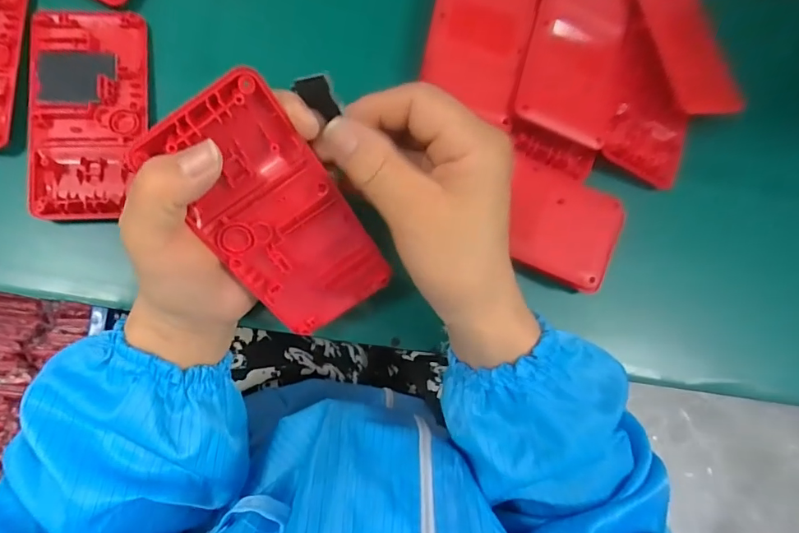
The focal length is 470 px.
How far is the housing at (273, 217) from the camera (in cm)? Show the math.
Edges: (186, 101), (337, 318)
True span ~ 11.8 cm
Span in pixels = sqrt((337 - 186)**2 + (318 - 101)**2) = 264 px
Distance = focal length * true span / span in pixels = 470 * 11.8 / 264 = 21.0 cm
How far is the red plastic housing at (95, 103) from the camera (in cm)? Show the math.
Edges: (87, 12), (87, 221)
True span ~ 11.7 cm
Span in pixels = 221 - 12 = 209 px
Distance = focal length * true span / span in pixels = 470 * 11.7 / 209 = 26.3 cm
